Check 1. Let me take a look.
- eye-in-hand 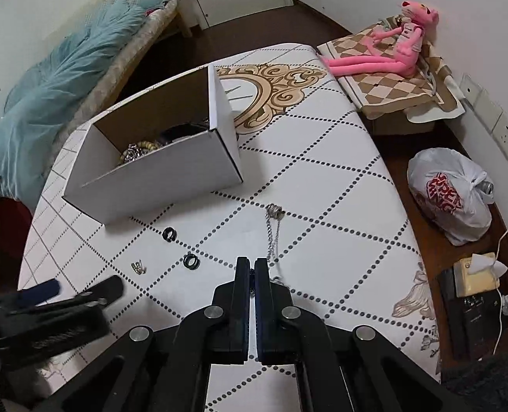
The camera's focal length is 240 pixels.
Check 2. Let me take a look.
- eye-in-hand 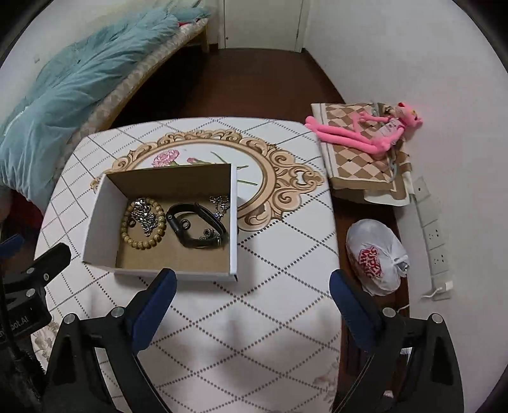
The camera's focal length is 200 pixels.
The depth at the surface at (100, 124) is 16.8 inches.
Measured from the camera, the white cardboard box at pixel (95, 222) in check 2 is 7.3 inches away.
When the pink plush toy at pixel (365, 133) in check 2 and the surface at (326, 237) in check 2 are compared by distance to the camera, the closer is the surface at (326, 237) in check 2.
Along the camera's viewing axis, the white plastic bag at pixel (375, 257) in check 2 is 20.0 inches out.
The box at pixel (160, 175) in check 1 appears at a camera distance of 7.8 inches.
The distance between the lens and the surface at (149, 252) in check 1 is 8.4 inches.
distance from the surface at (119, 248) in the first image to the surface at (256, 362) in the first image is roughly 7.1 inches
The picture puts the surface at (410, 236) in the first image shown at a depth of 6.3 inches.
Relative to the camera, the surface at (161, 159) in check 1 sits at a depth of 7.1 inches.
